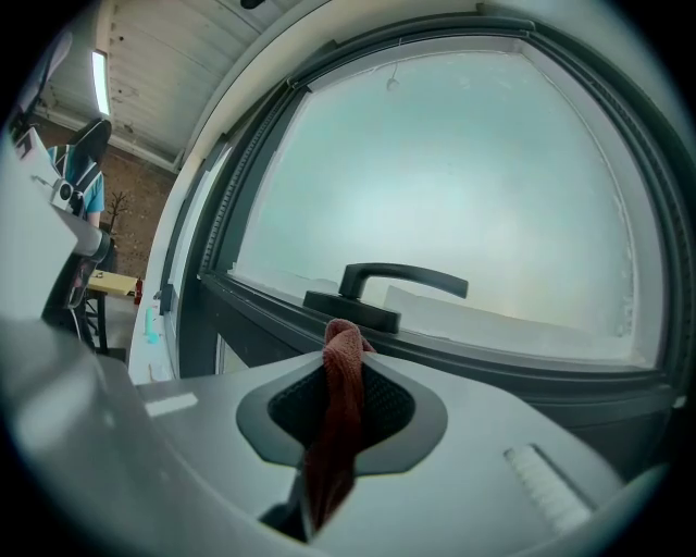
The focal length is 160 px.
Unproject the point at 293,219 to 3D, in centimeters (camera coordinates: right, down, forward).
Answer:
(-10.9, -10.6, 30.5)

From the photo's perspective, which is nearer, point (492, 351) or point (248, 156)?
point (492, 351)

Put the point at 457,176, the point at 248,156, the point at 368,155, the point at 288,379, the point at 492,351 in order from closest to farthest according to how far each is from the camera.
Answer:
the point at 288,379 < the point at 492,351 < the point at 457,176 < the point at 368,155 < the point at 248,156

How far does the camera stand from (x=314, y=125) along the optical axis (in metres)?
0.364

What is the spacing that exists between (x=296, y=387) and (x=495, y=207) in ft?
0.792

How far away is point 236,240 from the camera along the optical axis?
0.393m

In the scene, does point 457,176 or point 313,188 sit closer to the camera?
point 457,176

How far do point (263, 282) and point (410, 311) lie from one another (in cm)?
28.2

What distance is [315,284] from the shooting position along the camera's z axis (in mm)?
236

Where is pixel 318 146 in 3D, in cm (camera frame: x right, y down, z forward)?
(-7.2, -29.6, 32.6)

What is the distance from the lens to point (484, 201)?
15.0 cm

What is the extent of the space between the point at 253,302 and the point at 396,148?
319mm

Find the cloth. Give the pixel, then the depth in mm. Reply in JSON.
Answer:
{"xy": [334, 419], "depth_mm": 79}

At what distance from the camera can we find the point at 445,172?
17.8 centimetres

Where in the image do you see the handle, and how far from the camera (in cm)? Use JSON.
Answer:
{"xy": [409, 273], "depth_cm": 14.0}

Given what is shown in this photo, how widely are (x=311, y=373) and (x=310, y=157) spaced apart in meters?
0.413

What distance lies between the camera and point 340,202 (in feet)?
0.825

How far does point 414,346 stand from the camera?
121mm

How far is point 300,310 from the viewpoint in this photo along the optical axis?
7.04 inches
